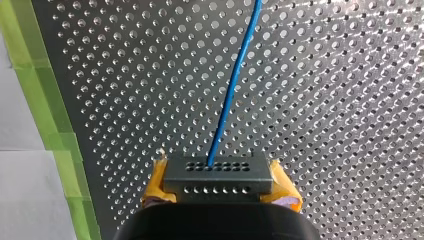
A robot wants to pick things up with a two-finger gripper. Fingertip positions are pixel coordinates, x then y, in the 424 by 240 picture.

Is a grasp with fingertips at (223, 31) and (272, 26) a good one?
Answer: Yes

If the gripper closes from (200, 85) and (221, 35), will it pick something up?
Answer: No

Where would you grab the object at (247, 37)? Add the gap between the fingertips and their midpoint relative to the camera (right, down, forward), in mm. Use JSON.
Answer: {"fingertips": [[237, 22], [261, 35]], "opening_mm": 28, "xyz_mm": [37, -100, 303]}

